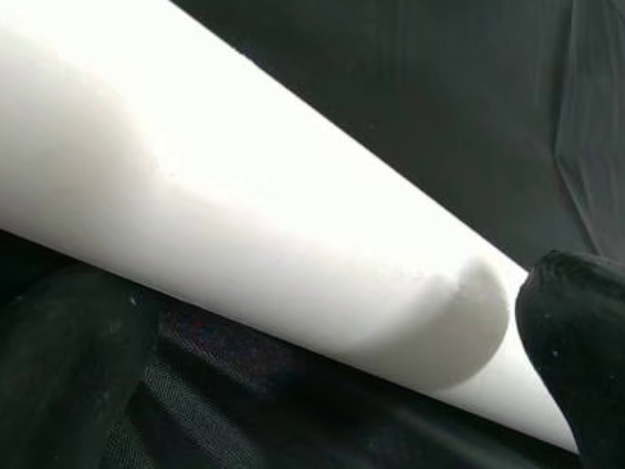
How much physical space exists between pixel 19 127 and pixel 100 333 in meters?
0.03

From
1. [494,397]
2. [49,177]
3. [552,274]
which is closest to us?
[49,177]

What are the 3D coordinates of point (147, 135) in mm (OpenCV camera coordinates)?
(-18, -11, 67)

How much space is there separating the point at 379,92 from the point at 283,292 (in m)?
0.07

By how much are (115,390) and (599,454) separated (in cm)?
6.0

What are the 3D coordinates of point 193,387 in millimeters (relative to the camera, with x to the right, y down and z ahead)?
(-20, 25, 101)

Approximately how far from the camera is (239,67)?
7.7 centimetres

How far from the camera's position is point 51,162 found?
0.210ft

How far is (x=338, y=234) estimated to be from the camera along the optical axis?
0.09m

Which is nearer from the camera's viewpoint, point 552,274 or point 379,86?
point 552,274

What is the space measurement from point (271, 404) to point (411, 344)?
29mm

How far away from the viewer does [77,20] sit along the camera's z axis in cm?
6.2

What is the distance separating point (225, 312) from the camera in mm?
89

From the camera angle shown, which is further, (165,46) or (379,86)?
(379,86)

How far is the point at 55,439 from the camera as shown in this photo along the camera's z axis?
63 millimetres

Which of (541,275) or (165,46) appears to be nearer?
(165,46)

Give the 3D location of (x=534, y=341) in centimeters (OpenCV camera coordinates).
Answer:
(3.2, 1.6, 9.1)

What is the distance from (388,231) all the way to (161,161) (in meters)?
0.04

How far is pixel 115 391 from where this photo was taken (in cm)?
7.4

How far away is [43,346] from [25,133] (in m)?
0.02

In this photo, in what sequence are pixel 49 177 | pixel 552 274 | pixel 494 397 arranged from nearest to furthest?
pixel 49 177
pixel 552 274
pixel 494 397

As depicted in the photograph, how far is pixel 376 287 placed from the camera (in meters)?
0.09

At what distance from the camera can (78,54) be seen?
0.204 ft
